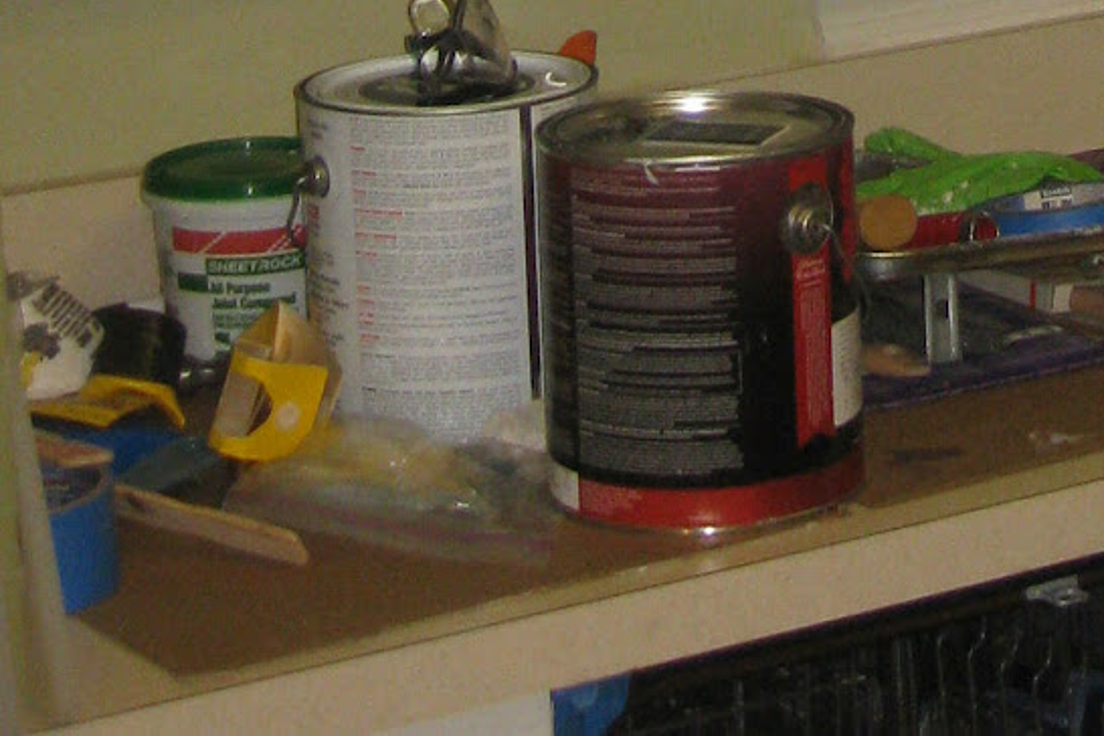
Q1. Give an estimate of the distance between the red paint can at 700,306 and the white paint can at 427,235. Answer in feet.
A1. 0.6 feet.

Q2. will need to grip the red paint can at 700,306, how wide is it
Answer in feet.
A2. 0.5 feet.

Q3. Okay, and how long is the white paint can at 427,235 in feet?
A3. 0.7 feet.

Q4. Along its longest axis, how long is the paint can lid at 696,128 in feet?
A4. 0.5 feet.

